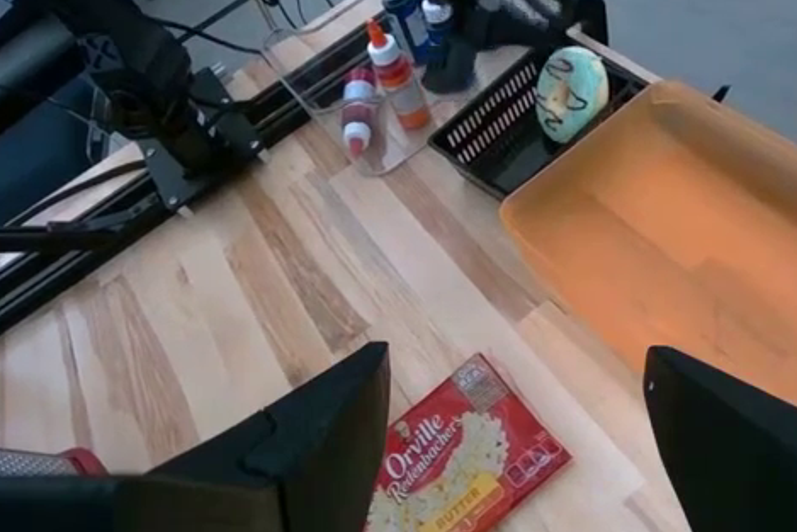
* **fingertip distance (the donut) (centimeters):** 41.3
